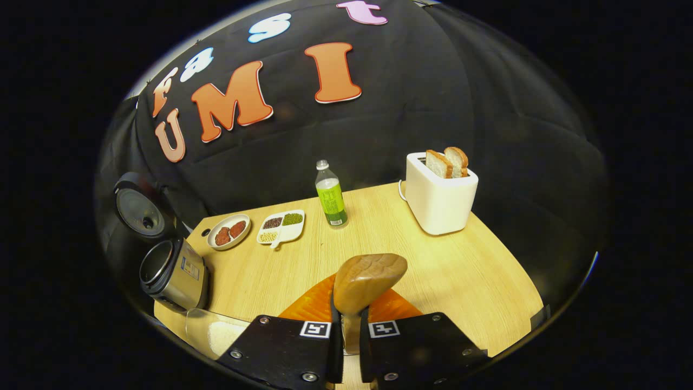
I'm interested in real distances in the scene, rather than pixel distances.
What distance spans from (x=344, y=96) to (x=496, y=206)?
2.615 ft

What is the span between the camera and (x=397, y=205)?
0.528 metres

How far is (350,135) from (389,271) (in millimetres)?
593

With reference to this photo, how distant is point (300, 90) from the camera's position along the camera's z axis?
0.484 meters

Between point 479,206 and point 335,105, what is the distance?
2.596ft

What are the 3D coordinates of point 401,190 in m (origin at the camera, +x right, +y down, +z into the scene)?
(0.193, -0.030, 0.598)

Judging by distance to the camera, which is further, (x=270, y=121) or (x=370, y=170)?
(x=370, y=170)

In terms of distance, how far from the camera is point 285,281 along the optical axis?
337 mm

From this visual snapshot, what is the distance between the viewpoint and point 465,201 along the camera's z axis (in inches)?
12.07

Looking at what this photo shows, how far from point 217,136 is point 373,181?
0.687 m

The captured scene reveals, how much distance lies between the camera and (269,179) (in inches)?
26.13

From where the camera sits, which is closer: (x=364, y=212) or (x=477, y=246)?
(x=477, y=246)

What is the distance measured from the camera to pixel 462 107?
0.516 metres

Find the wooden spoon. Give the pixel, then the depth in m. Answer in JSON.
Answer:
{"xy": [366, 281], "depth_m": 0.077}

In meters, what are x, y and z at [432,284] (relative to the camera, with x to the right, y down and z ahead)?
(0.162, 0.185, 0.263)

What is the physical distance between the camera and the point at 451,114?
21.25 inches

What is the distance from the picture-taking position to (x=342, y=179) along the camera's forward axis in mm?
681

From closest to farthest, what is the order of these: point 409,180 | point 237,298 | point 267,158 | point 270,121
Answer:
point 237,298, point 409,180, point 270,121, point 267,158
